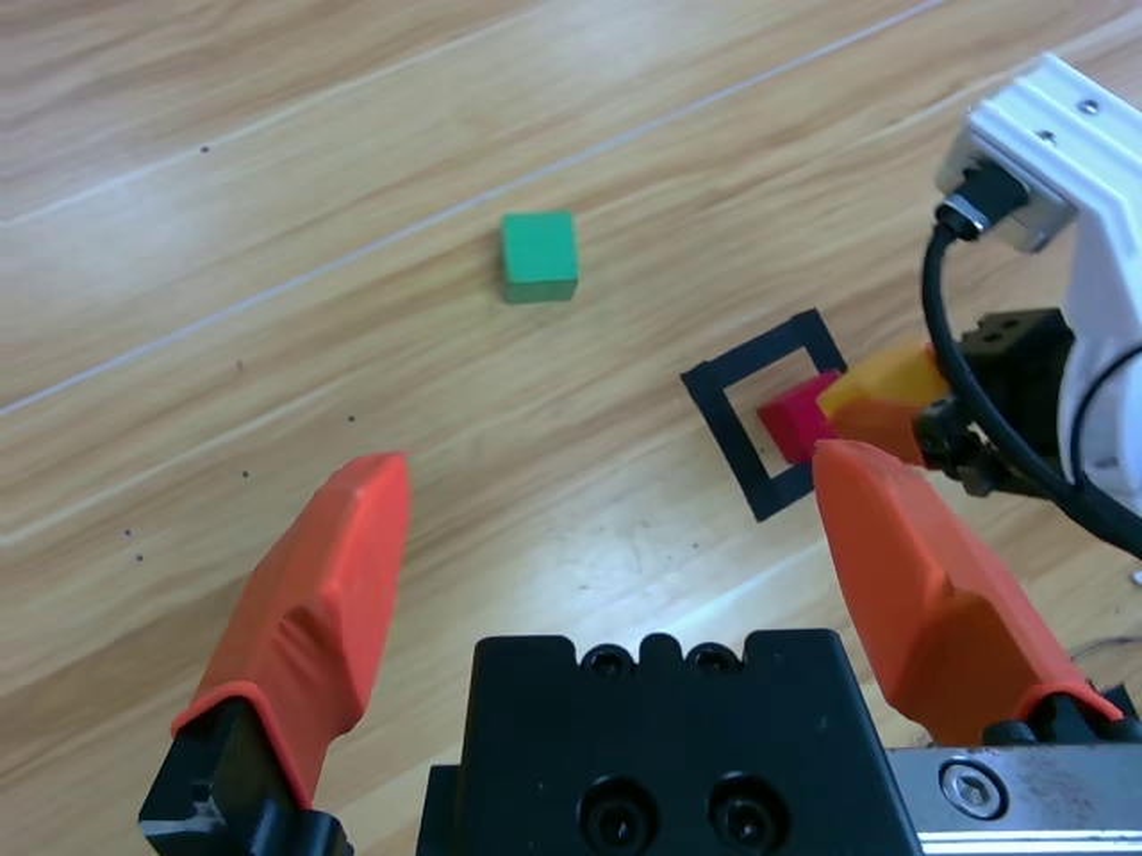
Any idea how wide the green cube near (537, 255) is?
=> 1.7 in wide.
